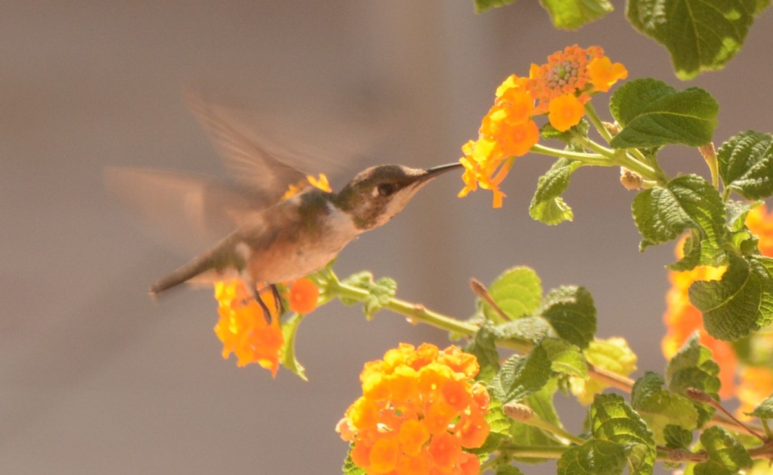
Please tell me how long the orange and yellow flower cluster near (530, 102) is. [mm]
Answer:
46
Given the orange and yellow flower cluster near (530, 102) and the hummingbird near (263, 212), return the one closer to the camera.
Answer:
orange and yellow flower cluster
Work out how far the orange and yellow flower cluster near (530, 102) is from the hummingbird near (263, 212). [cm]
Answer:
11
